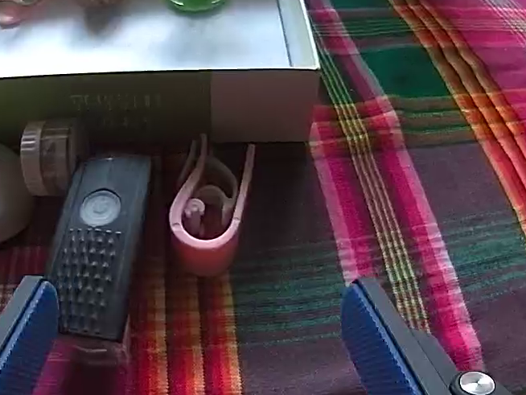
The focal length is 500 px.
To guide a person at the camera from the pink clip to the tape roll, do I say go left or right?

left

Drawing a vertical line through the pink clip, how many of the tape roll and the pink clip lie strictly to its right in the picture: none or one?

none

